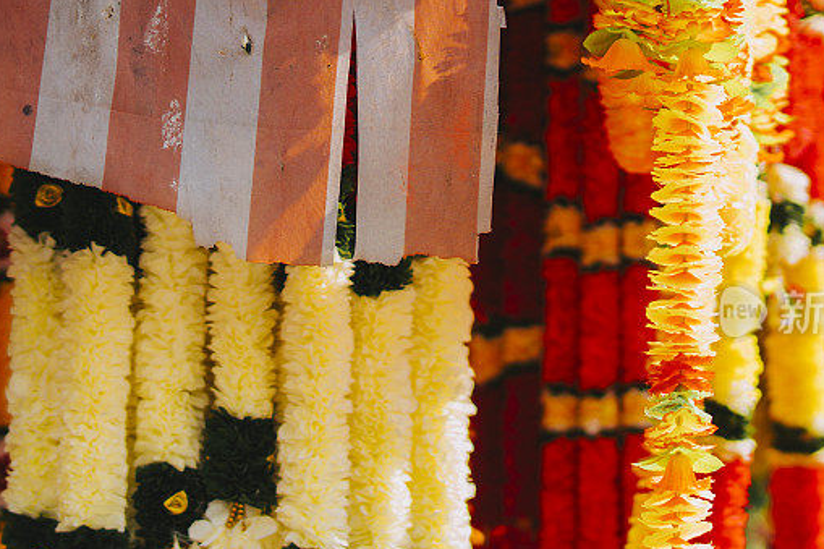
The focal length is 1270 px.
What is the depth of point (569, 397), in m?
1.262
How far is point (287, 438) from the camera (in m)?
1.071
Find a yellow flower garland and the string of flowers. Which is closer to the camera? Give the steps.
Yellow flower garland: at (33, 378), depth: about 108.6 cm
String of flowers: at (559, 308), depth: about 126.3 cm
Depths: 108.6 < 126.3
Answer: yellow flower garland
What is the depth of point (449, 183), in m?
1.078
